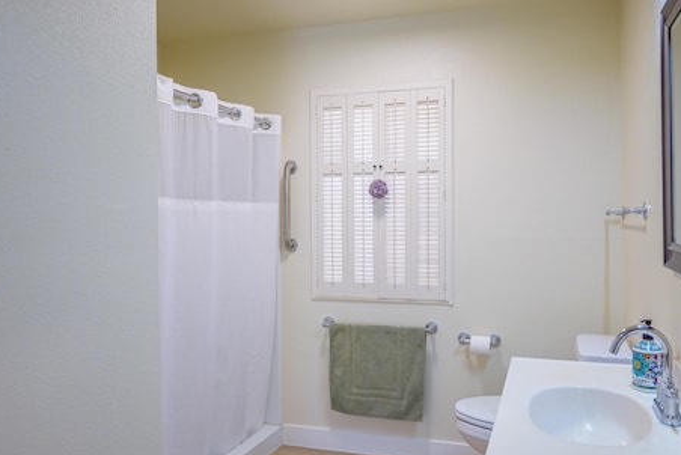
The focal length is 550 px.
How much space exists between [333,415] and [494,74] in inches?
80.4

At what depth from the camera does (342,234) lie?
3.06 meters

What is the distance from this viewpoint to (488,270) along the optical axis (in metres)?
2.80

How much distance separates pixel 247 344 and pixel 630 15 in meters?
2.35

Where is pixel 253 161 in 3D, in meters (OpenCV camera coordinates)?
(-0.46, -0.35, 2.99)

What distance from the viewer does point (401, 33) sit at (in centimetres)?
300

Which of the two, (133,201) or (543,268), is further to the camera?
(543,268)

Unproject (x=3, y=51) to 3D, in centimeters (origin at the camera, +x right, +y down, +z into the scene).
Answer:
(-64, -33, 112)

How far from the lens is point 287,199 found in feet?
10.4

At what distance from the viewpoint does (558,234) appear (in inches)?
106

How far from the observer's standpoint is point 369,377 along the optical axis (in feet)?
9.60

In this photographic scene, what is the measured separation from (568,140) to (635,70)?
0.53 m

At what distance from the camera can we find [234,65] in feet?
11.0

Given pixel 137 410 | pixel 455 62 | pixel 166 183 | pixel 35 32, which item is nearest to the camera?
pixel 35 32

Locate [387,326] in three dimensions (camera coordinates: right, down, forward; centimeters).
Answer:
(26, 54, 294)

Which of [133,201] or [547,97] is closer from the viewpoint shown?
[133,201]

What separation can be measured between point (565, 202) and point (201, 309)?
1838mm

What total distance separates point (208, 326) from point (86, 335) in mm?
1318

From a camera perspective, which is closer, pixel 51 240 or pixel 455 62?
pixel 51 240

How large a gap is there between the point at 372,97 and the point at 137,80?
68.5 inches

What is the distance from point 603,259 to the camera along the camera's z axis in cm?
262

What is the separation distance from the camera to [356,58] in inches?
121

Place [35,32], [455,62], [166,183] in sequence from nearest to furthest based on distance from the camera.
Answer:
[35,32], [166,183], [455,62]
